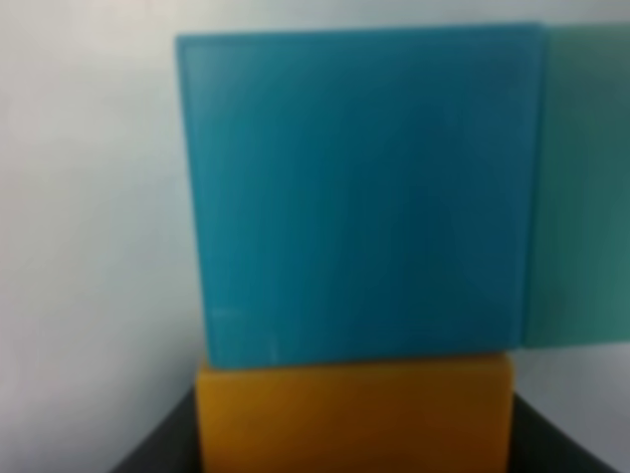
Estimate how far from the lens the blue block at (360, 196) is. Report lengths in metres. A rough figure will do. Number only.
0.08
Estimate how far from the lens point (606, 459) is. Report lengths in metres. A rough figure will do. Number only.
0.13
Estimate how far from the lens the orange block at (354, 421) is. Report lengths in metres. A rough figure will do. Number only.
0.09
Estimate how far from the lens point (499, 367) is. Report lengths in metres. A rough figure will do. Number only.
0.09
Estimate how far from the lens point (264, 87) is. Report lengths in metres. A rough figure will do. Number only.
0.07
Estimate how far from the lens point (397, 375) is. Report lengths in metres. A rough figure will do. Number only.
0.09
